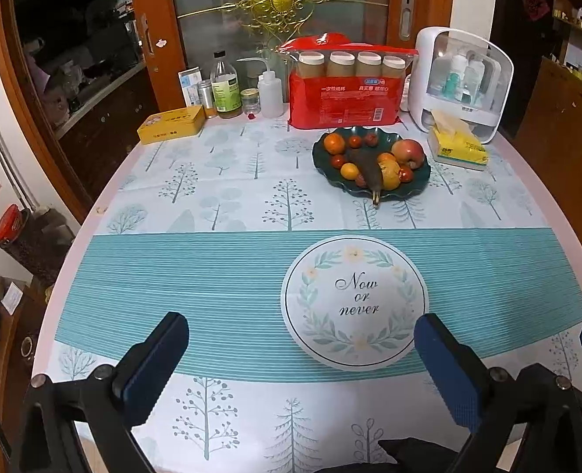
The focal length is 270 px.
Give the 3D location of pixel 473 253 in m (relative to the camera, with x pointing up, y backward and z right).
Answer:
(-0.028, -0.375, 0.305)

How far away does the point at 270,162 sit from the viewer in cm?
54.6

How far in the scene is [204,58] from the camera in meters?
0.652

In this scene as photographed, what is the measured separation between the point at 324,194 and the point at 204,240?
0.732 ft

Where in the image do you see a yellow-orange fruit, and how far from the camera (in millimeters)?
(390, 174), 436 millimeters

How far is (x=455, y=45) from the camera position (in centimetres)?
48.4

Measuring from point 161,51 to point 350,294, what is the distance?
82.8cm

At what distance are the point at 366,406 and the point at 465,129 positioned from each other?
2.032ft

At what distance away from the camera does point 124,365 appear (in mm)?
71

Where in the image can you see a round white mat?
(355, 301)

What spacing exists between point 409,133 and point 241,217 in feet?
1.584

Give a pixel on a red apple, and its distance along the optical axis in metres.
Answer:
(408, 151), 0.466 metres

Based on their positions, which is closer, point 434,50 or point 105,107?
point 434,50

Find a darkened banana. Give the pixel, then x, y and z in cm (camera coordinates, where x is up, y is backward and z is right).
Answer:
[369,172], at (10.7, -43.0, 13.1)

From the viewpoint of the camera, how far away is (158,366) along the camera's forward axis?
83 mm

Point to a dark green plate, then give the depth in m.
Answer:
(410, 190), 0.443 m

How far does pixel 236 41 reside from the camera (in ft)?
2.042

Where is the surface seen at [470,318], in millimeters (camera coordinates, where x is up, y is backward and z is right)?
(-116, -308, 255)

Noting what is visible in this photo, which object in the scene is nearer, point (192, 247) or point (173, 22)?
point (192, 247)

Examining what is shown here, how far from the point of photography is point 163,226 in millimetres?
448

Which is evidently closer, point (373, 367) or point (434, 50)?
point (373, 367)

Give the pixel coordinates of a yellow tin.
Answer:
(172, 124)

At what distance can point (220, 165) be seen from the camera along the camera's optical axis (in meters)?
0.554
